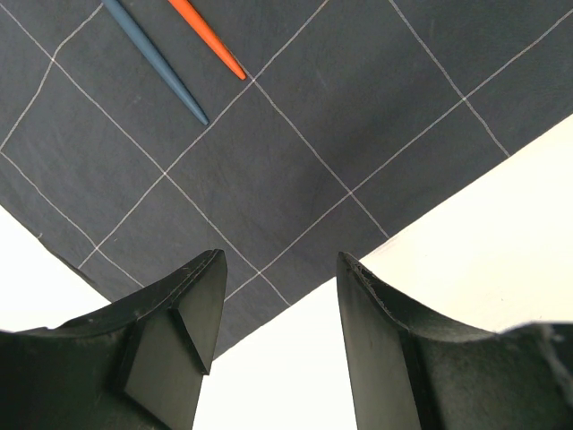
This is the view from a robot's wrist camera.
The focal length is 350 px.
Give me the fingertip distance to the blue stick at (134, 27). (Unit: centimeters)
17.4cm
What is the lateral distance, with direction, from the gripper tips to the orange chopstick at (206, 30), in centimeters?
left by 4.8cm
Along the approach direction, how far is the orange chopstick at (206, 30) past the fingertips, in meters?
0.137m
